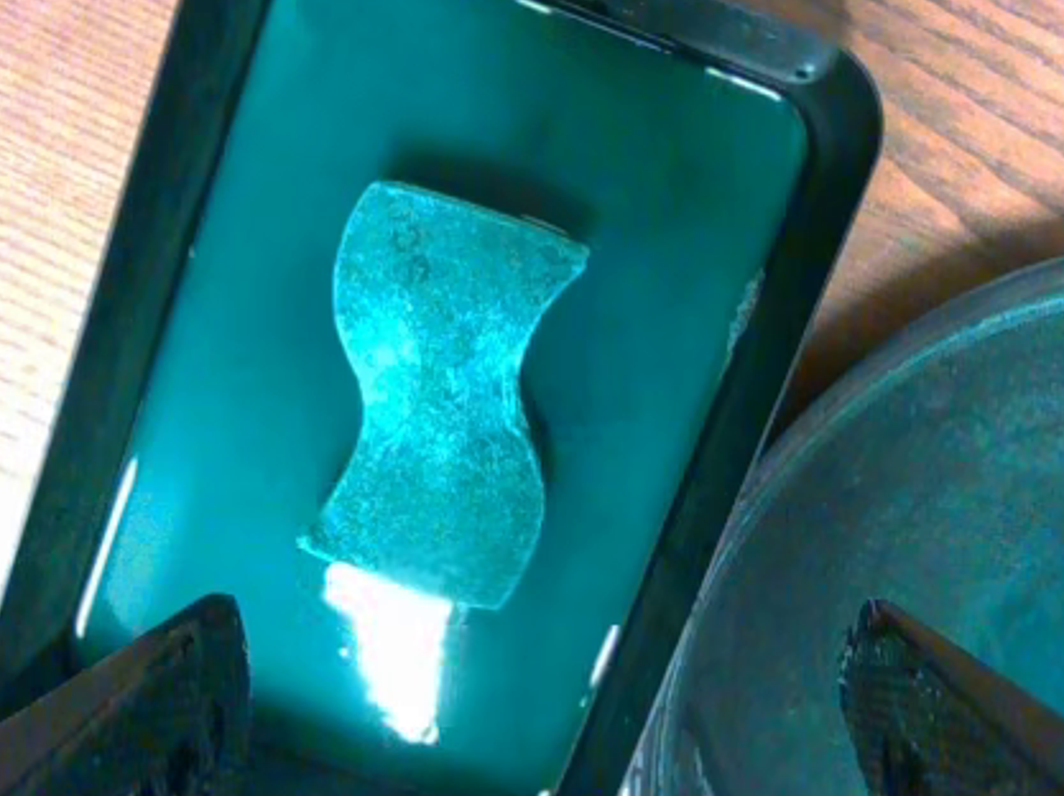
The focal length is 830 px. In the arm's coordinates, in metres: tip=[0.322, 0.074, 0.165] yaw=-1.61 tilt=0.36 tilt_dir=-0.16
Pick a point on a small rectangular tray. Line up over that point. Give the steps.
Small rectangular tray: at (108, 401)
Where the gripper would land: (520, 419)
Gap right in the image ≈ -0.122 m
Gap up in the image ≈ 0.003 m
Image right, in the arm's axes = (cos(yaw), sin(yaw)) = (cos(-1.61), sin(-1.61)) = (-0.039, -0.999)
Image up, in the arm's axes = (-sin(yaw), cos(yaw)) = (0.999, -0.039)
Move = gap right · image right + gap up · image up = -0.122 · (-0.039, -0.999) + 0.003 · (0.999, -0.039) = (0.008, 0.122) m
Target = tip + move = (0.322, 0.074) + (0.008, 0.122) = (0.330, 0.196) m
Length of the move = √(0.008² + 0.122²) = 0.122 m
Lined up before the move (within 0.02 m)? 0.122 ≥ 0.02, so no
